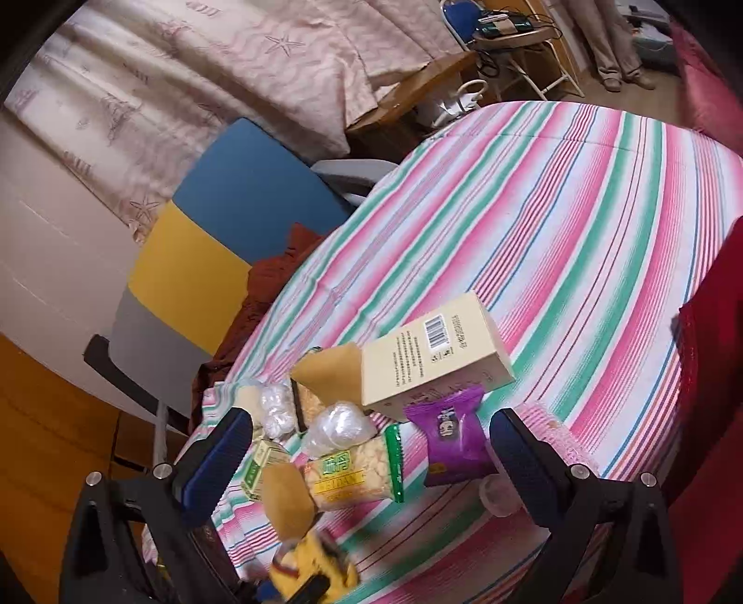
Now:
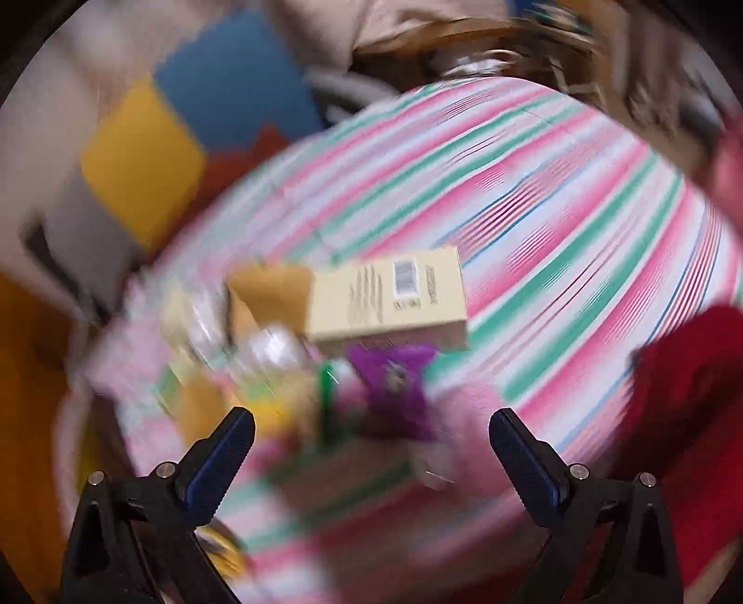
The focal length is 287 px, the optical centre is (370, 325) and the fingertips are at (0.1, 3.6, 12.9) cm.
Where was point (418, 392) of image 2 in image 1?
[472, 431]
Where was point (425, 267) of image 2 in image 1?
[451, 317]
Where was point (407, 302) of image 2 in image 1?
[442, 353]
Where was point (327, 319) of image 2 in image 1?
[377, 385]
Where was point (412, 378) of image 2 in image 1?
[463, 419]
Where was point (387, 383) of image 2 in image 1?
[441, 429]
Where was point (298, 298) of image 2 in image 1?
[352, 373]
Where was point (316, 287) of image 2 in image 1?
[364, 361]
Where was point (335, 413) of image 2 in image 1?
[405, 469]
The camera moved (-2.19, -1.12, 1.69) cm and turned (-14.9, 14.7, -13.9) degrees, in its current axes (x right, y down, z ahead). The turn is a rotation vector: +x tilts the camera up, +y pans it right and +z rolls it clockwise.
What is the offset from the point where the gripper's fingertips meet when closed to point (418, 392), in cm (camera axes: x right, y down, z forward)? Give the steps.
In image 1: (472, 431)
Lens distortion: too large to triangulate
Depth by eye ≈ 16.5 cm
Right of the camera ≈ 2.8 cm
Down from the camera ≈ 4.0 cm
Offset = (right, down, depth) - fingertips = (2.8, 4.0, 16.5) - (0.1, 3.6, 12.9) = (2.7, 0.4, 3.6) cm
Would closing now pinch that exact spot? no
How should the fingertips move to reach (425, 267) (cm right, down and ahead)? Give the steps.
In image 1: (451, 317)
Lens distortion: small
With the camera's turn undone = (451, 317) rotated by (14.9, -14.7, 13.9) degrees = (386, 253)
Disparity in x = 386 - 425 = -39 px
Pixels from centre = 386 - 370 = 16 px
Depth = (focal length × move right - pixels from centre × move ahead) / disparity = (287 × (-2.19) - 16 × 1.69) / (-39) = (-628.53 - 27.04) / (-39) = -655.57 / (-39) = 16.8 cm
Right of the camera = (x - centre x) × depth / focal length = (425 - 370) × 16.8 / 287 = 3.2 cm
Down from the camera = (y - centre y) × depth / focal length = (267 - 325) × 16.8 / 287 = -3.4 cm
Offset = (right, down, depth) - fingertips = (3.2, -3.4, 16.8) - (0.1, 3.6, 12.9) = (3.1, -7.0, 3.9) cm
Would closing now pinch that exact spot? no
